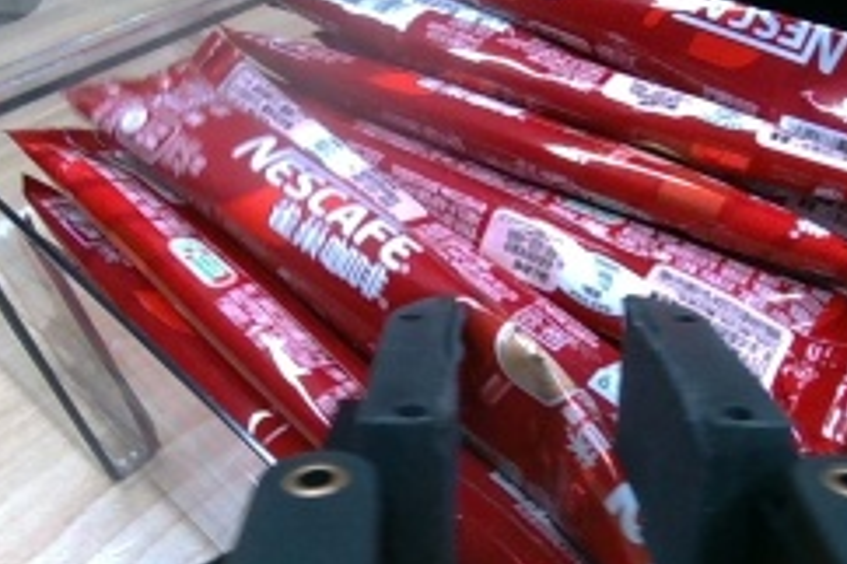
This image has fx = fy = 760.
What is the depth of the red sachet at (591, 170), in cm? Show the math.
True span: about 1.2 cm
Endpoints: (582, 196), (603, 137)
Span in the image = sqrt((603 - 582)^2 + (196 - 137)^2) = 63 px
Distance = focal length * true span / span in the image = 760 * 1.2 / 63 = 14.5 cm
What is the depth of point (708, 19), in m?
0.150
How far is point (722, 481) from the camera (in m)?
0.071
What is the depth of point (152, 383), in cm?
15.1
